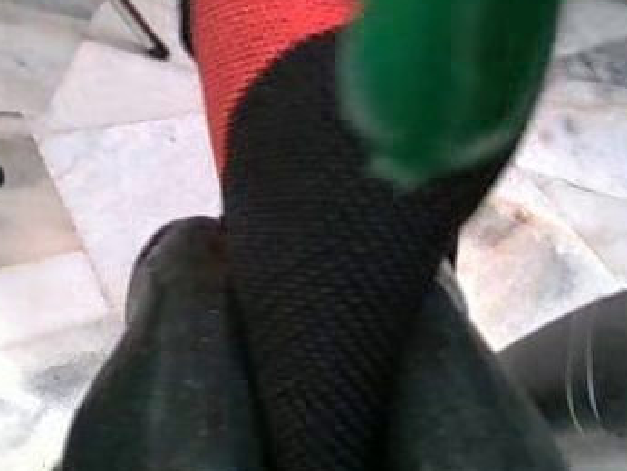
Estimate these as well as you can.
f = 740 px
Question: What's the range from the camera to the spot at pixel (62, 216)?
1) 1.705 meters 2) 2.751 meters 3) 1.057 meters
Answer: 3

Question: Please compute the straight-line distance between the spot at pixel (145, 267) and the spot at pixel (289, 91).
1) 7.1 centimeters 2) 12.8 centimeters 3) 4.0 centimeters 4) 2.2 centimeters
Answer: 4

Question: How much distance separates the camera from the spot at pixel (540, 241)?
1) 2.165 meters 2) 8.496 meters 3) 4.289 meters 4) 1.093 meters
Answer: 4

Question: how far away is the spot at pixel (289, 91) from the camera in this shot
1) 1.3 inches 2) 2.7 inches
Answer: 2

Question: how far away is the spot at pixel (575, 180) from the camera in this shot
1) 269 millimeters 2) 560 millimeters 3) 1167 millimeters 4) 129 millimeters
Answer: 3

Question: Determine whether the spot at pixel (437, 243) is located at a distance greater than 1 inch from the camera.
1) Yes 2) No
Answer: 1

